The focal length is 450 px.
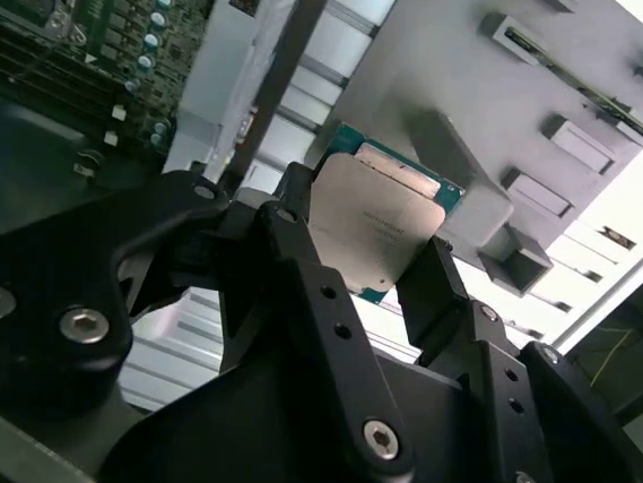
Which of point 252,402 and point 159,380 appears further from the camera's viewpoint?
point 159,380

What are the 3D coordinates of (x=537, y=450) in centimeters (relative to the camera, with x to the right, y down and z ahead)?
(3.7, 3.6, 7.5)

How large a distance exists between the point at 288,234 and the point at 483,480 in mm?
62

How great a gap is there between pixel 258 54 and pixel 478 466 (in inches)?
5.88

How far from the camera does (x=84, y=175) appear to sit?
0.970ft

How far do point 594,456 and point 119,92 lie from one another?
32.8 cm

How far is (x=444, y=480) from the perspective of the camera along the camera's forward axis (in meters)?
0.069

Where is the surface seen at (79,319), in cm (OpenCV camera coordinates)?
(-3.4, 1.1, 6.3)

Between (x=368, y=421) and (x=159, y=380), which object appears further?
(x=159, y=380)

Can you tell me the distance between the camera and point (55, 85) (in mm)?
310

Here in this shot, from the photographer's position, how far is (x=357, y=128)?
0.333 m

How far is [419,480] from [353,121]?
29.3 centimetres

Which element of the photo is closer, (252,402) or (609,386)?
(252,402)

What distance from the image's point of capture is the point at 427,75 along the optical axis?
0.312 meters

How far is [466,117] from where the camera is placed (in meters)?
0.325

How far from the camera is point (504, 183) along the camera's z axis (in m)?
0.346

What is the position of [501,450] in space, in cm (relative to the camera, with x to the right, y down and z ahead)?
(2.9, 3.4, 7.1)

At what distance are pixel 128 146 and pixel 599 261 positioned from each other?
0.406m

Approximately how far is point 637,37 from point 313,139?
0.768ft

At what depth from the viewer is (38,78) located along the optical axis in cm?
30.8

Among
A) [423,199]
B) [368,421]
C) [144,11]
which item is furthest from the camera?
[144,11]

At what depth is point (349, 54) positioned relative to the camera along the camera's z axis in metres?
0.312

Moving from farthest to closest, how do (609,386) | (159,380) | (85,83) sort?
(609,386) → (159,380) → (85,83)
